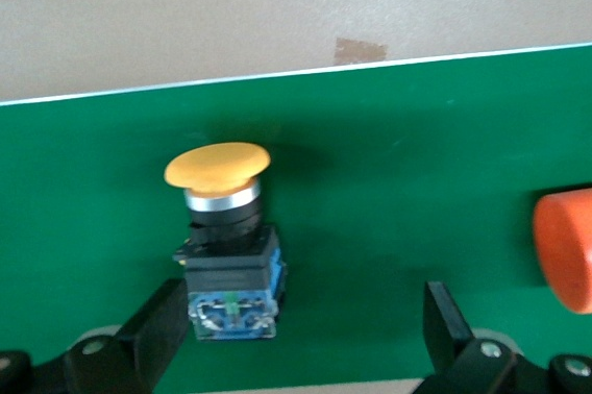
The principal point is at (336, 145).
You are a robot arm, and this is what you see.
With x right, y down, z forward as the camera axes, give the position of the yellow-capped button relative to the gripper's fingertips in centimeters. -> [-3.5, -5.1, -1.3]
